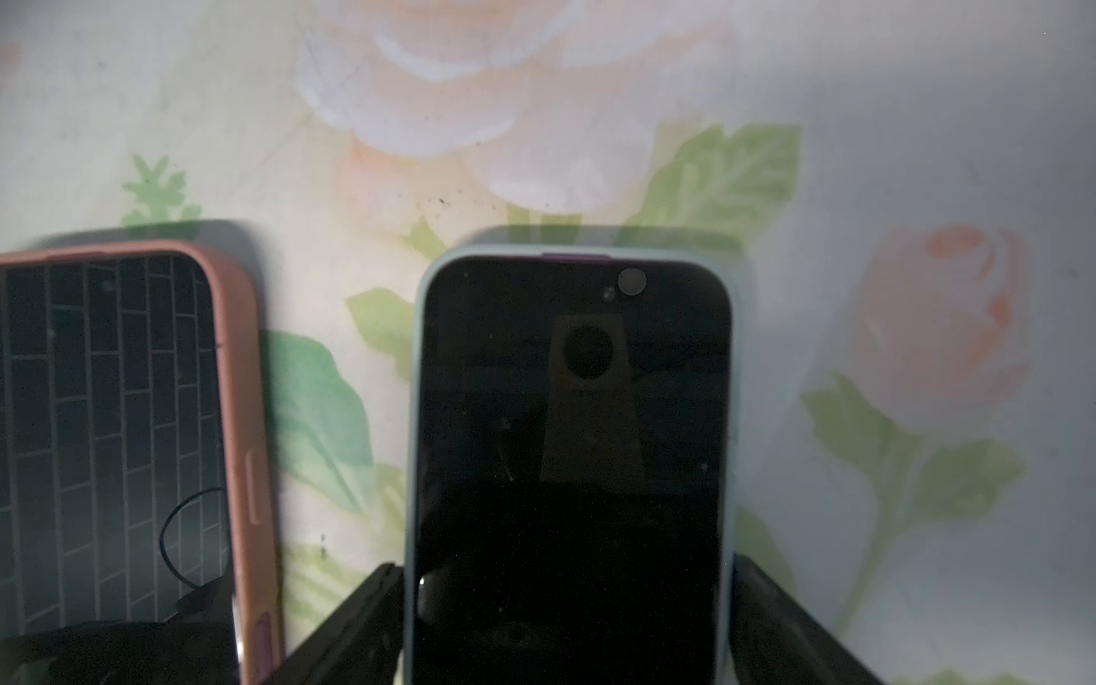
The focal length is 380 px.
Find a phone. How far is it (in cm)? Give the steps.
Location: (568, 572)
Edges: (410, 464), (731, 469)
Span in pixels = √((731 − 410)² + (469 − 464)²) = 321 px
Real span ≈ 7.1 cm
Depth = focal length × real span / span in pixels = 380 × 7.1 / 321 = 8.4 cm
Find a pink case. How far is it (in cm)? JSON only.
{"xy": [230, 283], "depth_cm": 9.5}
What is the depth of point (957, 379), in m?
0.09
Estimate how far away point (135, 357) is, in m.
0.10
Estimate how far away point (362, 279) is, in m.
0.10
